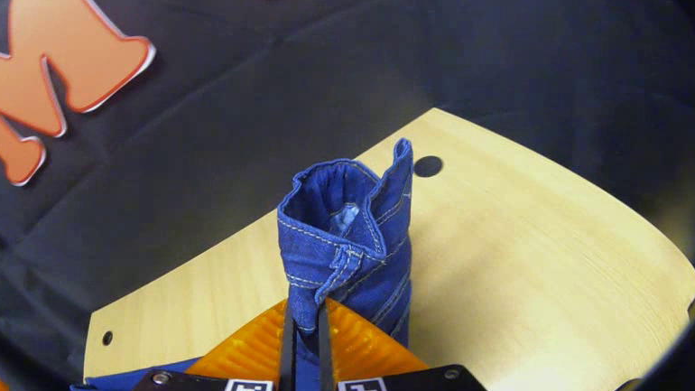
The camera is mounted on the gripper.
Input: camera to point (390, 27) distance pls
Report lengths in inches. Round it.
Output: 16 in
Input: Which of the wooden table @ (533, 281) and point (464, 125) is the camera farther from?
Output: Point (464, 125)
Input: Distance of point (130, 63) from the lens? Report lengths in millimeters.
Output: 251 mm
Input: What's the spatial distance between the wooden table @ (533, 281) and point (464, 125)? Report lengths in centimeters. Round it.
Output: 39 cm
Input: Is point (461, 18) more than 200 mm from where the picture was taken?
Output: Yes
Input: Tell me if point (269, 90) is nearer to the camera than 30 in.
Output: Yes
